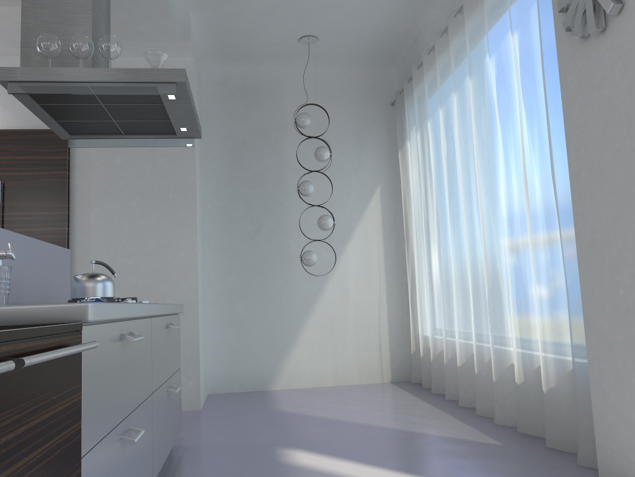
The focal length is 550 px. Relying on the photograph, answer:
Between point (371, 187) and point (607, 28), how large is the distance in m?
3.75

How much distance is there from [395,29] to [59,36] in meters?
3.35

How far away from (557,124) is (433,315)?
2.47 m

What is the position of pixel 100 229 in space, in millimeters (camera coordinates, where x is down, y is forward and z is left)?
(-79, 4853, 1918)

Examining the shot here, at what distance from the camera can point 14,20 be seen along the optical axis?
184 inches

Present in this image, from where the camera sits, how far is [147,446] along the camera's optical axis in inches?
95.2

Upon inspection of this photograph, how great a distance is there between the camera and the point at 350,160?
20.0 ft

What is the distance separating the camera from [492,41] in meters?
3.66

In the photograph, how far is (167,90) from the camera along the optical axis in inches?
111

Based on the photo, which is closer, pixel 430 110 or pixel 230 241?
pixel 430 110

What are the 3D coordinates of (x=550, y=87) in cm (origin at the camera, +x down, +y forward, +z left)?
(-82, 298, -127)

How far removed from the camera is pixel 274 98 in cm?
609

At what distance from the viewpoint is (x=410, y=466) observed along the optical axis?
114 inches

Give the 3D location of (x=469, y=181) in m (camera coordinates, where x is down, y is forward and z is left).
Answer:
(-0.44, 4.17, -1.15)

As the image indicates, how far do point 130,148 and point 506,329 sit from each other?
3521 mm

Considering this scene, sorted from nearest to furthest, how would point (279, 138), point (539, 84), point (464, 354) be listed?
point (539, 84) < point (464, 354) < point (279, 138)

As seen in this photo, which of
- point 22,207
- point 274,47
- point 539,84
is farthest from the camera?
point 274,47

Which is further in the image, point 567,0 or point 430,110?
point 430,110

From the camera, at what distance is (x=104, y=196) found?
4891 millimetres

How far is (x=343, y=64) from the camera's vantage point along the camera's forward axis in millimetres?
6135

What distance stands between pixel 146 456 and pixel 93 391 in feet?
2.96

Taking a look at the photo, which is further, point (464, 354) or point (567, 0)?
point (464, 354)

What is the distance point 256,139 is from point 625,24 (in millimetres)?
4185
